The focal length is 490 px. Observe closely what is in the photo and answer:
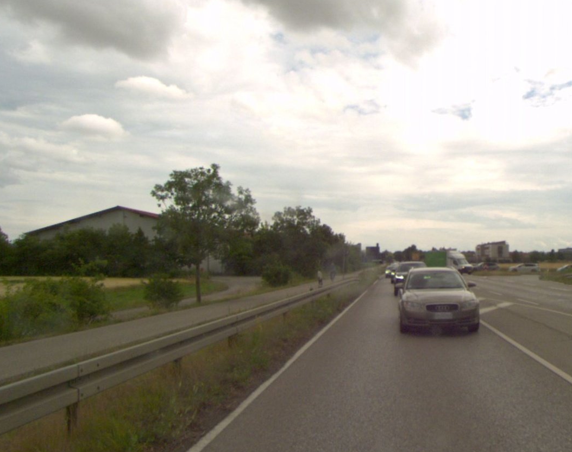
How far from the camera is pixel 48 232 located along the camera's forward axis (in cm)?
8242

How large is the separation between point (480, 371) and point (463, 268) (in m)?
57.8

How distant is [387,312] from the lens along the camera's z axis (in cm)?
1622

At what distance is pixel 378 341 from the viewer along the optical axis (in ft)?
33.6

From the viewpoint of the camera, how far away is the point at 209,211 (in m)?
25.6

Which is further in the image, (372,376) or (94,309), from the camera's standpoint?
(94,309)

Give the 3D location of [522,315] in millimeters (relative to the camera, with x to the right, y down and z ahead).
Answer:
(6988, 2606, 13276)

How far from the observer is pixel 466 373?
6.79 metres

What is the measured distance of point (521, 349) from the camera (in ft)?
27.5

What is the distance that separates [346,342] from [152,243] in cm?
5557

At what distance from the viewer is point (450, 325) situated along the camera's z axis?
9.71 meters

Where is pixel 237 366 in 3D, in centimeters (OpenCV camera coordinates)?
(-60, 197, 705)

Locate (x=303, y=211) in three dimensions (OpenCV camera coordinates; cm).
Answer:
(268, -156, 5917)

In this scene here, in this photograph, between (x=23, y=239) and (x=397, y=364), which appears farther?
(x=23, y=239)

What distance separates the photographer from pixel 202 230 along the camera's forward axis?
83.7 feet

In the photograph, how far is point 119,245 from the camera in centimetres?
6525

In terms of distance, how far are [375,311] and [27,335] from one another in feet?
32.5

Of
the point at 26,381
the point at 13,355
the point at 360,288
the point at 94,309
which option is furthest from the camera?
the point at 360,288

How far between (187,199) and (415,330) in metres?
15.7

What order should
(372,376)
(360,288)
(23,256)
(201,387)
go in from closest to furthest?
1. (201,387)
2. (372,376)
3. (360,288)
4. (23,256)

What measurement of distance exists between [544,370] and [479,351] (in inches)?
73.0

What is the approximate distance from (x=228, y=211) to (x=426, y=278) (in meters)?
14.0

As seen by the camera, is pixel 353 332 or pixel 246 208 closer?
pixel 353 332
